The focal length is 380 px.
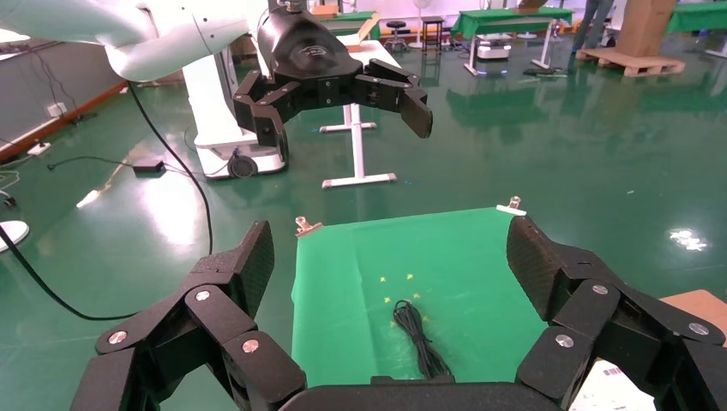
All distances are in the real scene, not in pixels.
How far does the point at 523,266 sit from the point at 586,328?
0.169 ft

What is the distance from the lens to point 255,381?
0.240 ft

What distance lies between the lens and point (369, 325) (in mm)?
720

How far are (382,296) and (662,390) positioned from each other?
27.79 inches

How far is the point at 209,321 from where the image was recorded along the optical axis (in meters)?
0.09

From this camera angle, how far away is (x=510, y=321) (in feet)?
2.35

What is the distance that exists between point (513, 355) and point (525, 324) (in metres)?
0.08

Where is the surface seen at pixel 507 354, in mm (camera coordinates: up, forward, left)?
(-255, 652, -249)

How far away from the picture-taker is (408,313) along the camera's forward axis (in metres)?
0.73

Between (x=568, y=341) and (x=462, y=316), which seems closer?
(x=568, y=341)

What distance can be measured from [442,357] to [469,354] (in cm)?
4.7

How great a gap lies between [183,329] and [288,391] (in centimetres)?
4.1

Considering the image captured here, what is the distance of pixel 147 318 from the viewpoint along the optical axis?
9.2 centimetres

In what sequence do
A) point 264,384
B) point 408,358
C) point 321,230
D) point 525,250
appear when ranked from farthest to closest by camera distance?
point 321,230 > point 408,358 > point 525,250 > point 264,384

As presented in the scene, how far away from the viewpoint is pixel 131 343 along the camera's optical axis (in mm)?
84

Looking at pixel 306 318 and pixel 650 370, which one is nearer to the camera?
pixel 650 370

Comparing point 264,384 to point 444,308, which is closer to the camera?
point 264,384

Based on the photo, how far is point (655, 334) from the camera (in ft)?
0.30

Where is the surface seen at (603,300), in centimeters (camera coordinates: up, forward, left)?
(-2.3, 9.4, -6.0)

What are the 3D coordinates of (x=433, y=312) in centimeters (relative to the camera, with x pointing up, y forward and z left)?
(-20.4, 74.3, -13.4)

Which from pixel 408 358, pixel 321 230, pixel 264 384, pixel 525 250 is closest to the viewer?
pixel 264 384

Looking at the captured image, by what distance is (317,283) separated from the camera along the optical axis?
0.82m

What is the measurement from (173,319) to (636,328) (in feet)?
0.39
